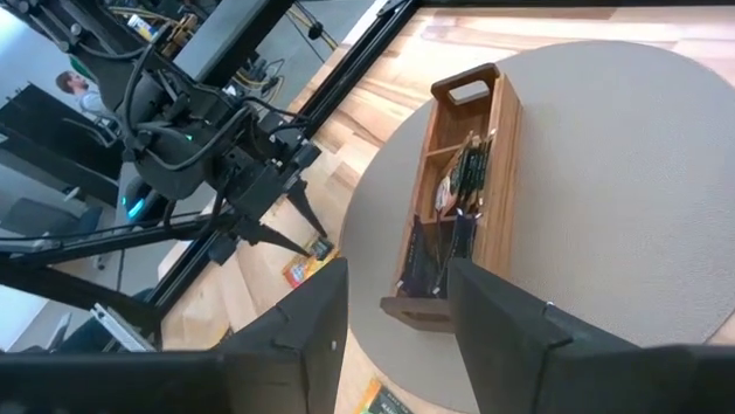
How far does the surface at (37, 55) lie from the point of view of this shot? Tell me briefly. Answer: Maybe 428.0 centimeters.
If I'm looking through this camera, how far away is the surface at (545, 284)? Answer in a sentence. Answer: I'd say 28.8 centimeters.
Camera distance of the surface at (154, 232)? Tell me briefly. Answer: About 60.6 centimeters.
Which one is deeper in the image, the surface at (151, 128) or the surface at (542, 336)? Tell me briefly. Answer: Looks like the surface at (151, 128).
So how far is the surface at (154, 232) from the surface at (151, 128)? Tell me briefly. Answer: About 30.2 centimeters, straight-line.
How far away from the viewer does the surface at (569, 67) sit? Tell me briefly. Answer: 38.1 centimeters.
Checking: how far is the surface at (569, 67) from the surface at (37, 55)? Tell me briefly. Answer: ~578.0 centimeters
